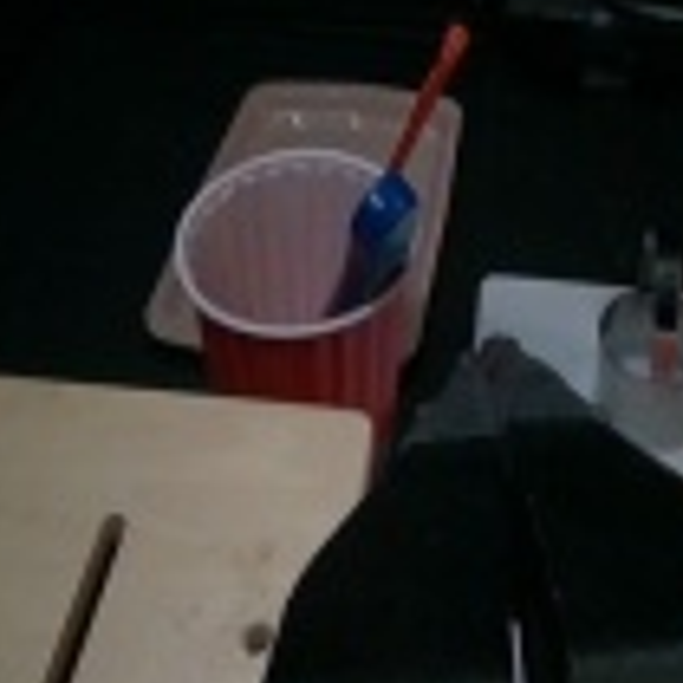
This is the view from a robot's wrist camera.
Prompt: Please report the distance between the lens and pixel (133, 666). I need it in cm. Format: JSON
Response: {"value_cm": 28.3}

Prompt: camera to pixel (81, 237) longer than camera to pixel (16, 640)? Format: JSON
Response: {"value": true}

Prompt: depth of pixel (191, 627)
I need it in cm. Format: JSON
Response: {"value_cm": 28.9}

